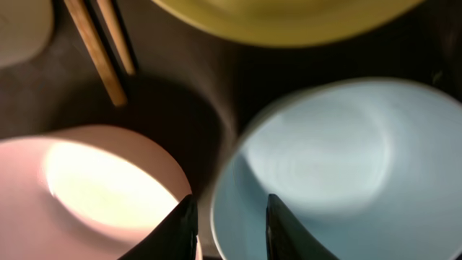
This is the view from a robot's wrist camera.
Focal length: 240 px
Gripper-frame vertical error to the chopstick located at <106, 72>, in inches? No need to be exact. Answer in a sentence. According to the wrist camera, the chopstick located at <106, 72> sits relative to the claw's center line at 2 inches up.
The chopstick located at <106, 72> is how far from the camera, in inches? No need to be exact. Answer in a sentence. From the lens, the chopstick located at <106, 72> is about 5 inches away.
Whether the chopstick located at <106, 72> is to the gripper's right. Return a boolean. false
